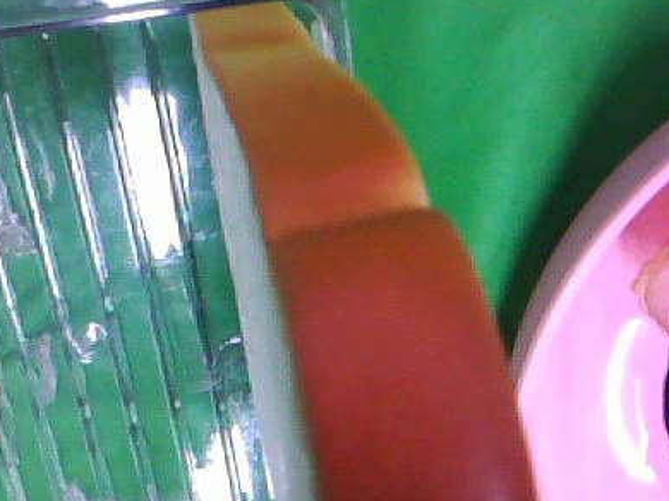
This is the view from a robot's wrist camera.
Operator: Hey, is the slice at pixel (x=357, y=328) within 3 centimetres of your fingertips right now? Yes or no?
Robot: No
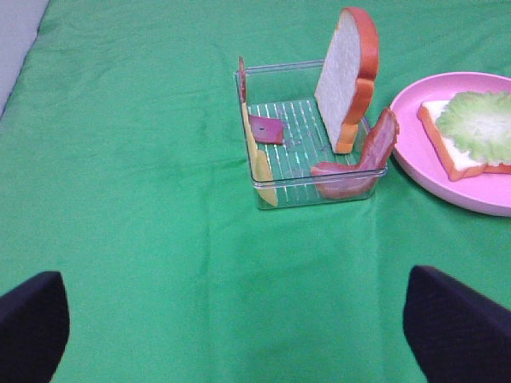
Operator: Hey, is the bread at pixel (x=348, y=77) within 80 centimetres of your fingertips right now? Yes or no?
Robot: Yes
